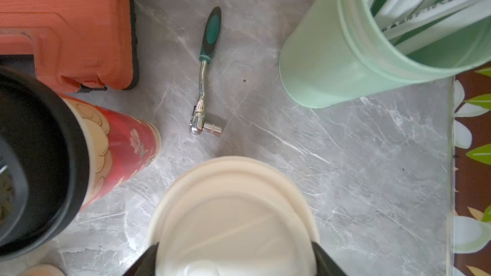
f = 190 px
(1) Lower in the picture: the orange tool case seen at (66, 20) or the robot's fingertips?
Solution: The robot's fingertips are lower in the picture.
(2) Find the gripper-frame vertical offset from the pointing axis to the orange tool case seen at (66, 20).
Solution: The TCP, moving up or down in the tool frame to center on the orange tool case seen at (66, 20), needs to go 10.9 centimetres up.
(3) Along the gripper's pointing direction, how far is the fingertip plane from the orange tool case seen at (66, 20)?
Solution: Looks like 16.3 centimetres.
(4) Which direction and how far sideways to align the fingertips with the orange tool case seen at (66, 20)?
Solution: Maybe 16.7 centimetres to the left.
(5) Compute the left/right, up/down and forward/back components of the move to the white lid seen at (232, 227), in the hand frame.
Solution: Move the gripper 0.1 centimetres to the right, 2.2 centimetres up and 0.4 centimetres back.
